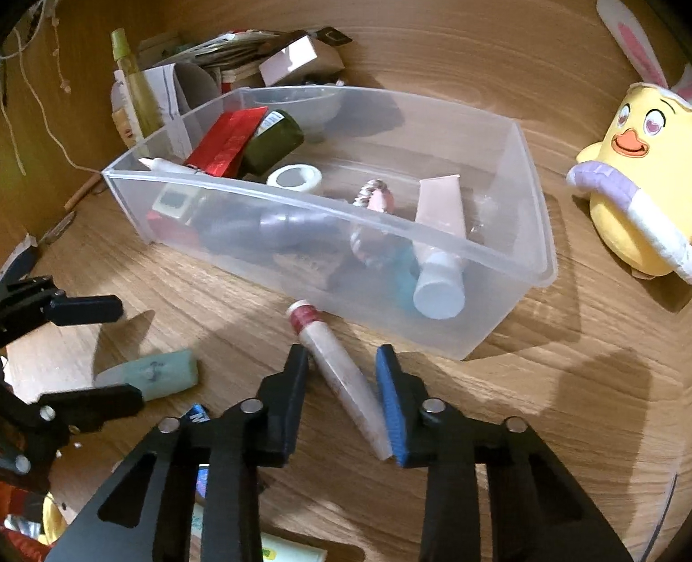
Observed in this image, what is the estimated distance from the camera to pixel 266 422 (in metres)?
0.072

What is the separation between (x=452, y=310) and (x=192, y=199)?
0.124 m

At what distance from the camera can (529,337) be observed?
13.0 centimetres

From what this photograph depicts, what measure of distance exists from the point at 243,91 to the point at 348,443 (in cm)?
29.7

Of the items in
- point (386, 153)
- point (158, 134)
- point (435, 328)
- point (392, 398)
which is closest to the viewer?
point (392, 398)

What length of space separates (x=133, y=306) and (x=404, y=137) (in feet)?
0.798

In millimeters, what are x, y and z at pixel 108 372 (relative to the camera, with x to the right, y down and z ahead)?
(-135, 52, 108)

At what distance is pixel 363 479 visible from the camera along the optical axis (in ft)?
0.308

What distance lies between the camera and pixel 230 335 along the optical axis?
0.139 m

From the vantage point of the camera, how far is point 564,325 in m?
0.132

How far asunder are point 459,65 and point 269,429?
34.7 cm

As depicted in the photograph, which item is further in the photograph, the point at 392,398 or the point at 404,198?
the point at 404,198

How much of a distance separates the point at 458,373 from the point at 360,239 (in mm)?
83

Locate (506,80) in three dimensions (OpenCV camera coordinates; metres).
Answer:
(0.174, -0.216, 0.202)

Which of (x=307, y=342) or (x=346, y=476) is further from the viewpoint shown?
(x=307, y=342)

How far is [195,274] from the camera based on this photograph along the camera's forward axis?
16.9cm

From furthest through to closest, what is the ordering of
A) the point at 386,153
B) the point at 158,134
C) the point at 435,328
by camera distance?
the point at 386,153 > the point at 158,134 > the point at 435,328

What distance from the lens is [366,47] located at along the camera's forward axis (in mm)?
241

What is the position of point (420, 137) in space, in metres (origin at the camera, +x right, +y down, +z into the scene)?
(0.060, -0.114, 0.195)

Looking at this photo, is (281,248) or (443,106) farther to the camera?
(443,106)

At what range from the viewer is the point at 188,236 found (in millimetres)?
150

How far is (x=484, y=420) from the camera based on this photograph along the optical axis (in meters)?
0.106

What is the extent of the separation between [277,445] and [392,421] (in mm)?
38
